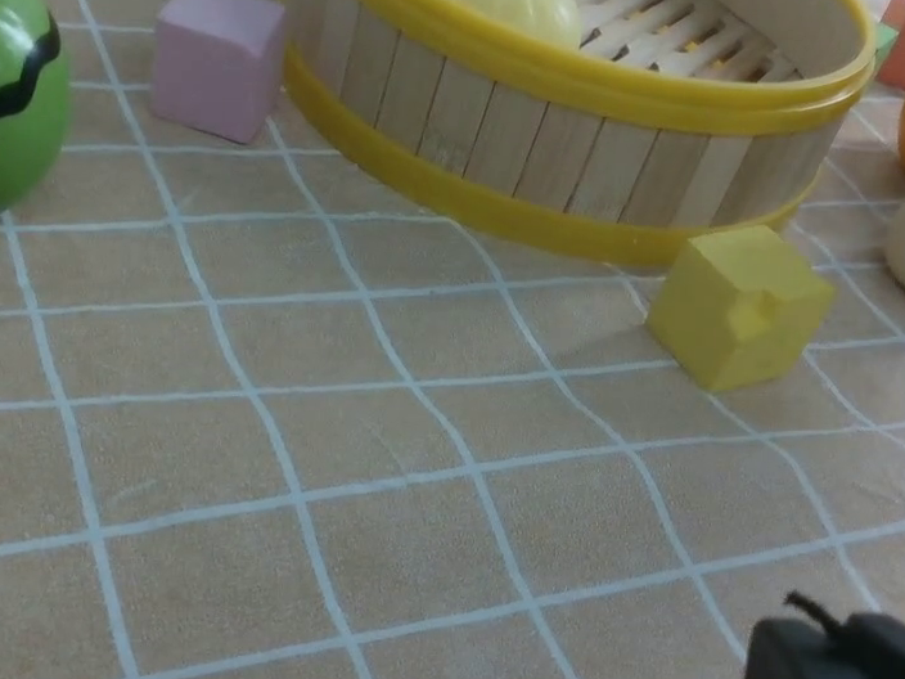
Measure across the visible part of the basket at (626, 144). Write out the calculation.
True span: about 18.6 cm
Edges: (293, 100), (855, 100)
Span in the image = 855 - 293 = 562 px
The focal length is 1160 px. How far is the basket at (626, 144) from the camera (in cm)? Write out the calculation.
Depth = focal length * true span / span in the image = 1160 * 18.6 / 562 = 38.4 cm
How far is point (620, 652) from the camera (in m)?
0.27
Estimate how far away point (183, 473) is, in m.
0.27
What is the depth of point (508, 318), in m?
0.35
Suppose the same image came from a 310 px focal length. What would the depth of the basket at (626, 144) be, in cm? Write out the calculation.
Depth = focal length * true span / span in the image = 310 * 18.6 / 562 = 10.3 cm
